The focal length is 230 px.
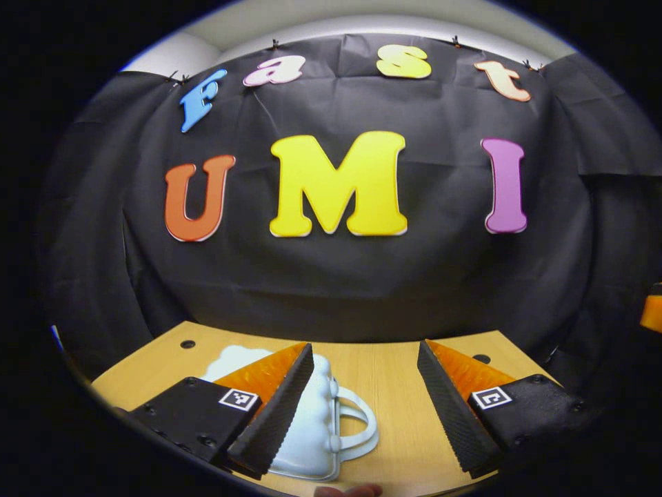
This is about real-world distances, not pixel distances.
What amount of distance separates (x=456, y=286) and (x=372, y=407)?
391 mm

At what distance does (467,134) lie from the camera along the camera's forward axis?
43.7cm

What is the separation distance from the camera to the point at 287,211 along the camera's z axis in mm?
528

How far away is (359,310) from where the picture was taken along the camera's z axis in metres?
0.537

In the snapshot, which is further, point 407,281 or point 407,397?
point 407,281

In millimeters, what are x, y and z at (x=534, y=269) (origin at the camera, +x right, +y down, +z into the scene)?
(581, 70, 429)

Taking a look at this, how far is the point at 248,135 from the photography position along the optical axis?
526 mm

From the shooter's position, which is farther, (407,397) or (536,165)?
(536,165)

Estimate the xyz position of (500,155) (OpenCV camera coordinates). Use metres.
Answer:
(0.447, -0.298, 0.412)

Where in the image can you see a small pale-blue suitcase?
[316, 428]

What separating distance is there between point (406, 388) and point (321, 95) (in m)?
0.860

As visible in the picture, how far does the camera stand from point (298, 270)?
0.543m

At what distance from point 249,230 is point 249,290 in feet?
0.614

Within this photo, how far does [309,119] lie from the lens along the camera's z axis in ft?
1.627

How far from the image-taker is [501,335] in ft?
1.480

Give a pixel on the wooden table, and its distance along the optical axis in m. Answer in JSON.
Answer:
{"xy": [398, 414], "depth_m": 0.280}

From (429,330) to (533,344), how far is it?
43.9 cm

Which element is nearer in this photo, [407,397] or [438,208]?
[407,397]

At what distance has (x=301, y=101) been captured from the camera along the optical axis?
492 millimetres
